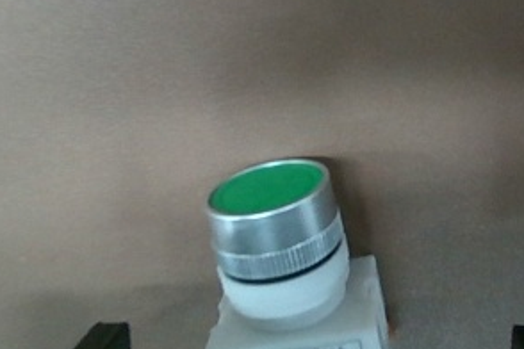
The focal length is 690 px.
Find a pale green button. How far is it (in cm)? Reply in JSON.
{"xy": [275, 264], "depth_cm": 14.2}
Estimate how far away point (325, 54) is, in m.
0.15
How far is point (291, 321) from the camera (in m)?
0.14
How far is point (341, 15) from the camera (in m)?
0.15
